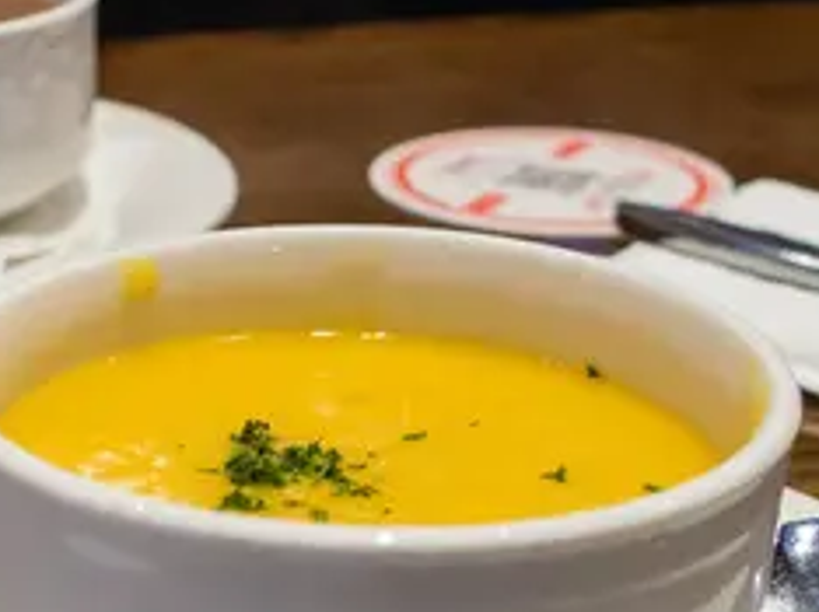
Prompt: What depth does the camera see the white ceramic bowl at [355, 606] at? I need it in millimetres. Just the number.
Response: 363

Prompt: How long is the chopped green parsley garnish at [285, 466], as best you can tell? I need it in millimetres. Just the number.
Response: 22

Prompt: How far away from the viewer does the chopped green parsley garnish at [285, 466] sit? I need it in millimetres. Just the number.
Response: 433

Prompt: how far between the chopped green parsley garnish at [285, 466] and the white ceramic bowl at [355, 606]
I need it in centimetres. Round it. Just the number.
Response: 7

